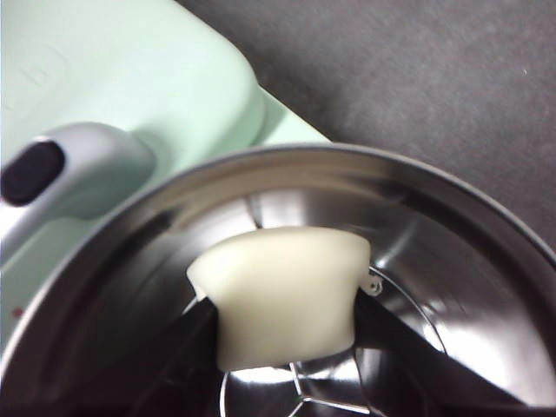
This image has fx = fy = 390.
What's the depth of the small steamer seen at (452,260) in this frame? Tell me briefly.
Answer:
Its depth is about 108 mm.
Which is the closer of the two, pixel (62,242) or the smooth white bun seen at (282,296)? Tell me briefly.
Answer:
Looks like the smooth white bun seen at (282,296).
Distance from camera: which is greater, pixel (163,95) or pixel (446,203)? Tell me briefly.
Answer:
Pixel (163,95) is the more distant one.
